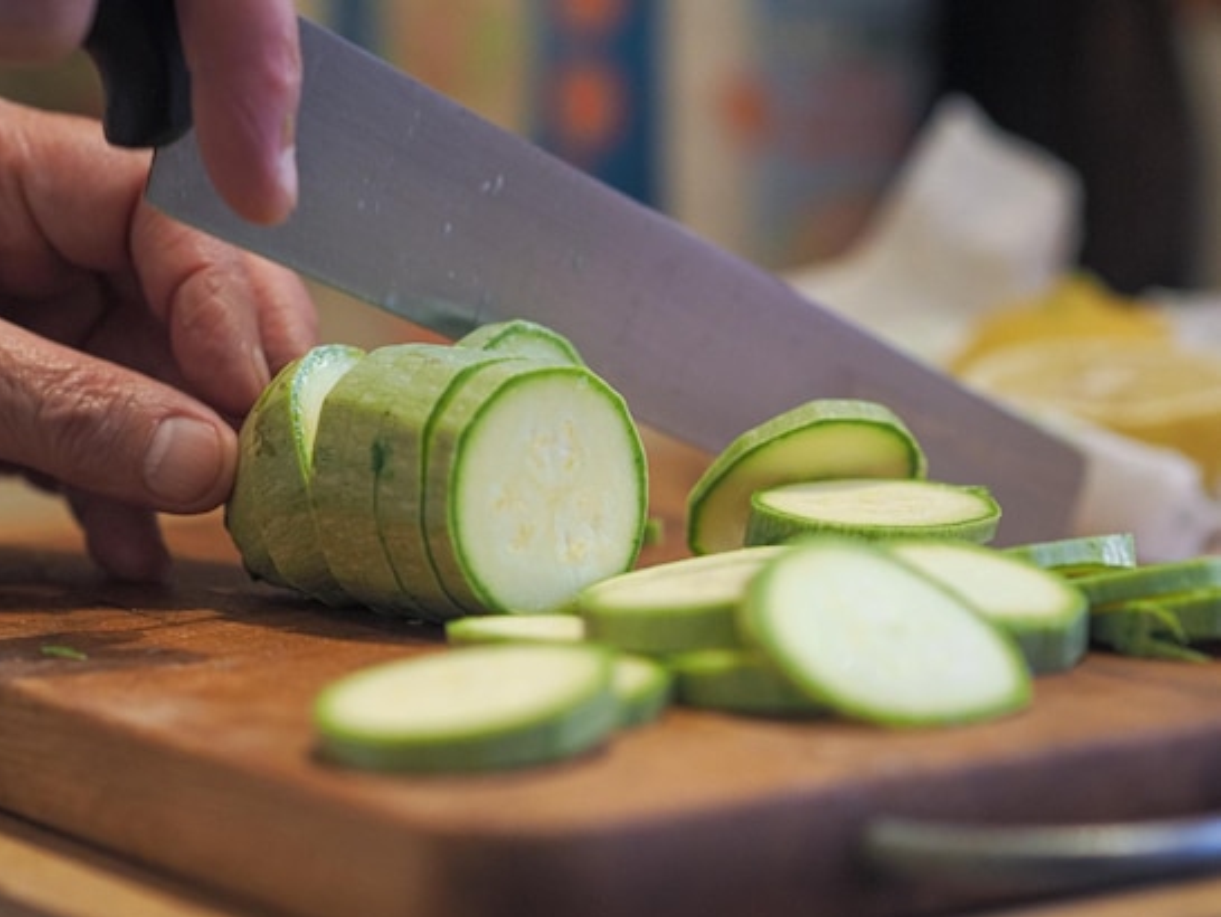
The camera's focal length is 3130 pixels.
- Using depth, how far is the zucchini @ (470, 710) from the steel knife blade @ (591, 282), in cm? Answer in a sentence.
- It's about 21.5 centimetres.
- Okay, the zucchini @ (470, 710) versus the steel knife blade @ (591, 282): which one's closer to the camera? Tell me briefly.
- The zucchini, by the look of it.
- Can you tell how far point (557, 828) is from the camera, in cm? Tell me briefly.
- 46.6 centimetres from the camera.
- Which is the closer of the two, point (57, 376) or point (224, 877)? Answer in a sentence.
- Point (224, 877) is closer.
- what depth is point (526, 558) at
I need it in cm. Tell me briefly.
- Roughly 58.1 centimetres.
